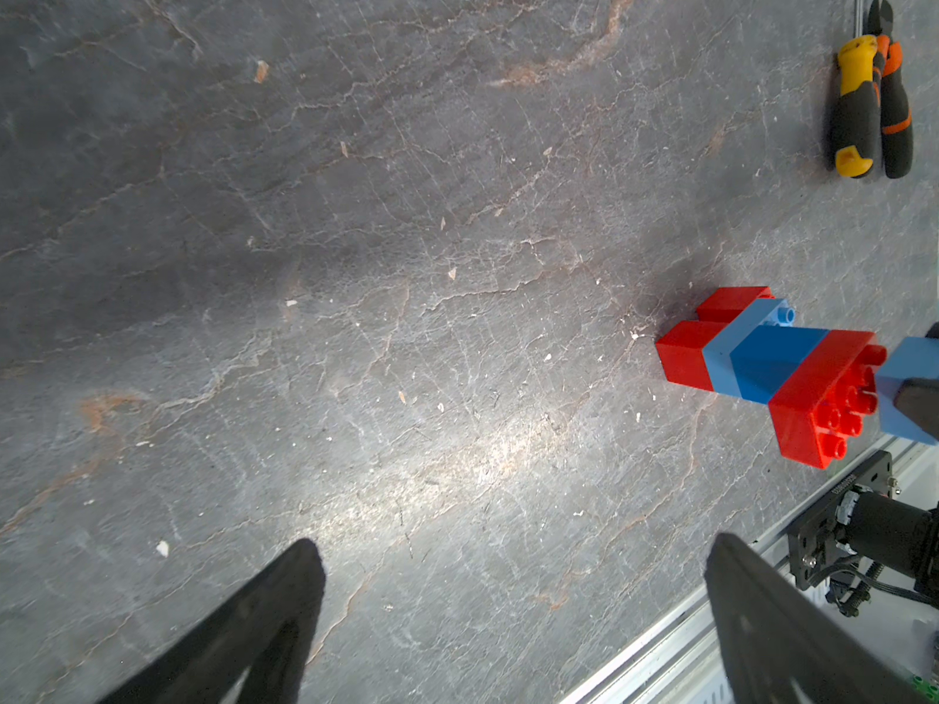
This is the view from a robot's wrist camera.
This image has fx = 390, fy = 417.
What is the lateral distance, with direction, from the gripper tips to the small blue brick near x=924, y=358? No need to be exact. right by 18 cm
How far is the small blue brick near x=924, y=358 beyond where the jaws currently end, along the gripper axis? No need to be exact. 9 cm
